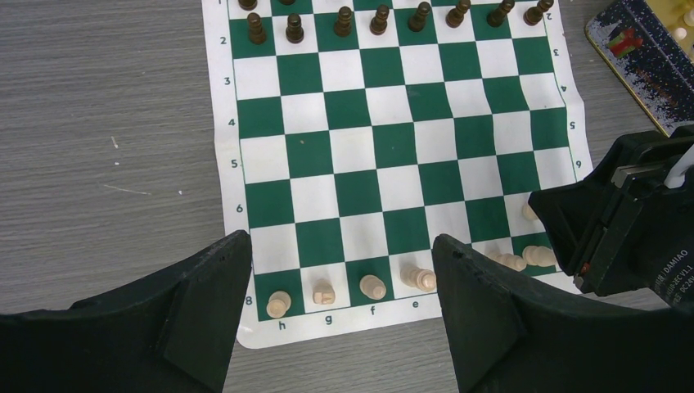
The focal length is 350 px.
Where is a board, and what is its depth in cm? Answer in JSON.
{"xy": [394, 134], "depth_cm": 30.9}
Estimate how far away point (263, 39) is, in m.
0.304
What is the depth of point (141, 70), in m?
0.294
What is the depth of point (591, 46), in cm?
34.3
